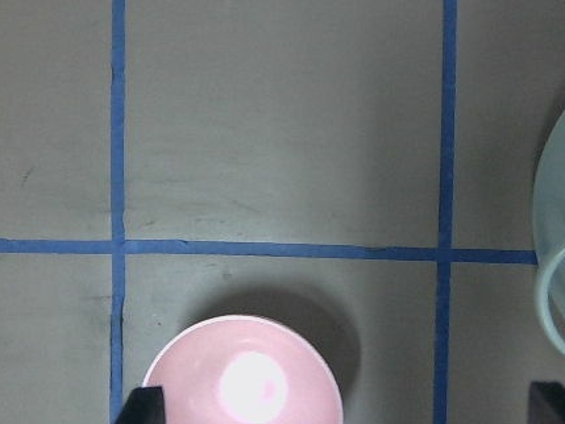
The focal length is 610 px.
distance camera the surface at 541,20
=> 41.9cm
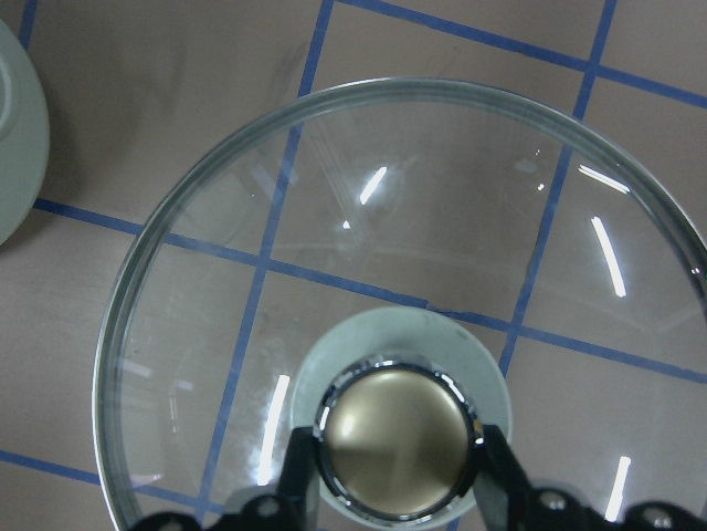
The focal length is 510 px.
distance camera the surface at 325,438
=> 13.9cm
